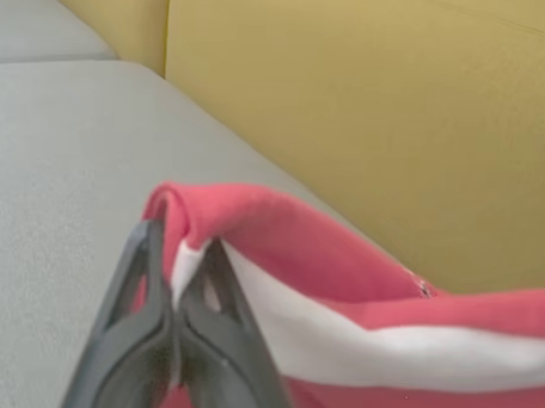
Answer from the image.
Q1. What distance separates the surface at (491, 272) from the camera?
A1. That's 73.9 centimetres.

Q2. depth of the surface at (544, 70)
A2. 67.4 centimetres.

Q3. Which sits closer to the camera, the surface at (81, 310) or the surface at (481, 117), in this frame?
A3. The surface at (81, 310) is in front.

